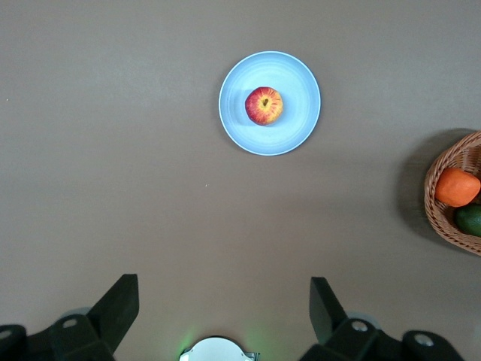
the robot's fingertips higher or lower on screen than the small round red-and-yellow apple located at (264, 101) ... lower
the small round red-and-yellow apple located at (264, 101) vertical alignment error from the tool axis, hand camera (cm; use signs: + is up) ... 18.0
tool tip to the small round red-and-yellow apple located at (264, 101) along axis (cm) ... 38.5
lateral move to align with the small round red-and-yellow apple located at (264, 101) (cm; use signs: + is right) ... 5.0
